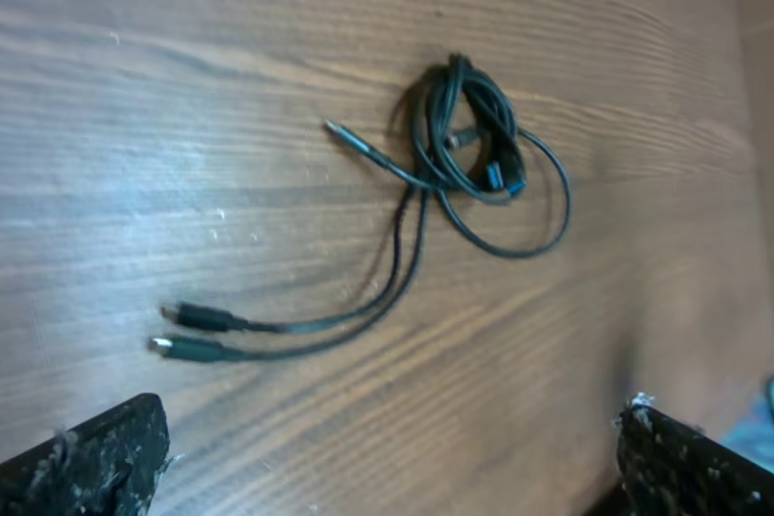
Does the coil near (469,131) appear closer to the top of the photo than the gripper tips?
Yes
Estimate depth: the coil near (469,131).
About 33.6 cm
